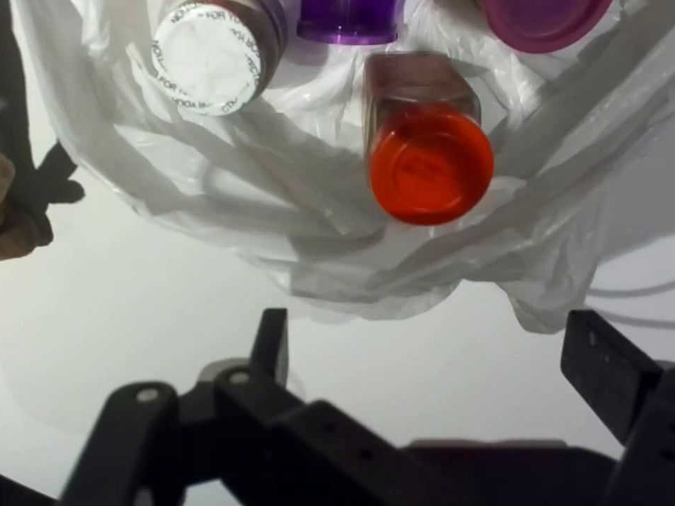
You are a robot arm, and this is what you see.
- viewer distance to the white-capped bottle seen at (209, 64) (cm): 18.4
- the spot at (346, 426) depth (from camera) (cm): 9.1
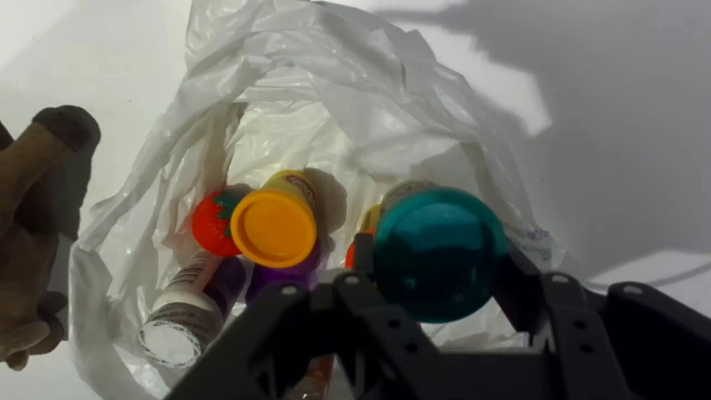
- viewer distance to the teal-lidded container seen at (439, 244) (cm): 15.0
- the spot at (466, 143) depth (from camera) (cm): 21.9
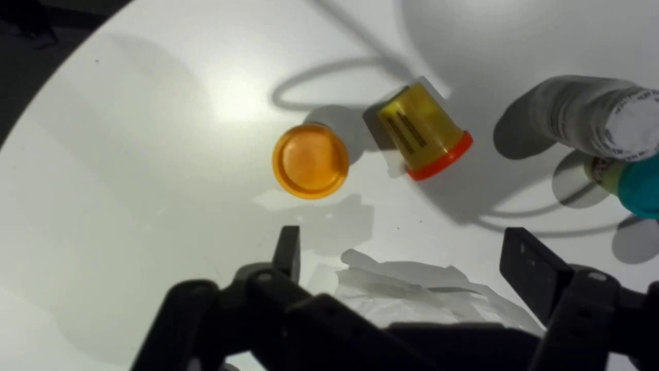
- viewer distance to the orange-lidded tub seen at (310, 161) (cm): 24.8
- the red-lidded tub seen at (425, 133) depth (from camera) (cm): 25.2
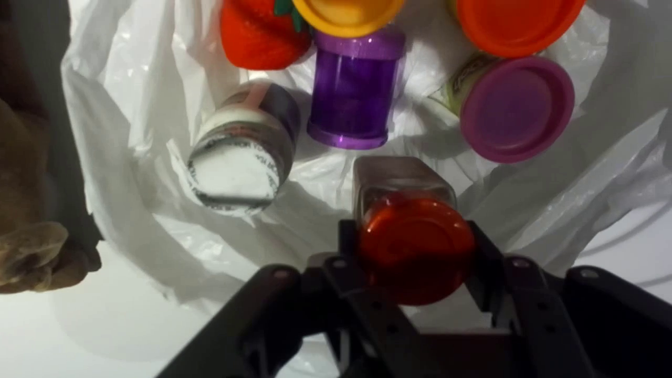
- viewer distance to the spot at (145, 87) (cm): 17.3
- the strawberry seen at (260, 37) depth (from camera) (cm): 17.8
